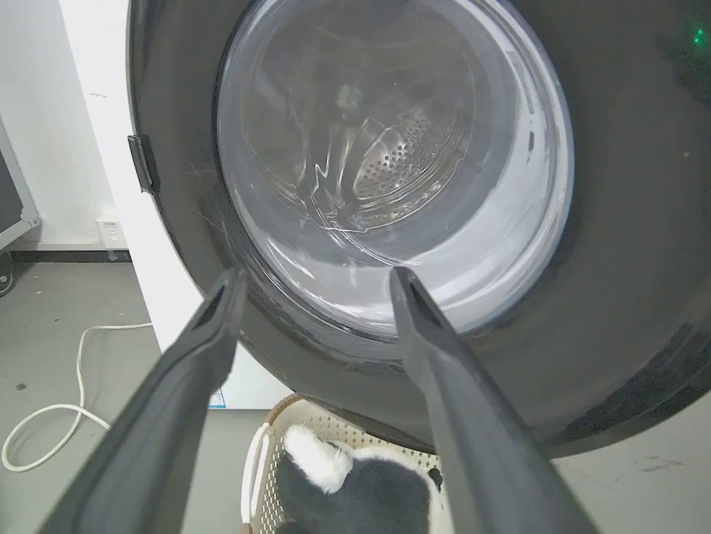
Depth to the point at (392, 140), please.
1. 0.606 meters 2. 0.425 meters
2
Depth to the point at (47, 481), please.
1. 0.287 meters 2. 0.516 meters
2
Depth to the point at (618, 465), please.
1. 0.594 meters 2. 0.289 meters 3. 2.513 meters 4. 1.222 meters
1
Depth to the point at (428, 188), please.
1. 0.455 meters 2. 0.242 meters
1
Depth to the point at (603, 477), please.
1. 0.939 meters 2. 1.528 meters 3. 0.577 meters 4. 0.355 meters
3
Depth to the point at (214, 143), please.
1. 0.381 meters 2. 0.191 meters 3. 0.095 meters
1
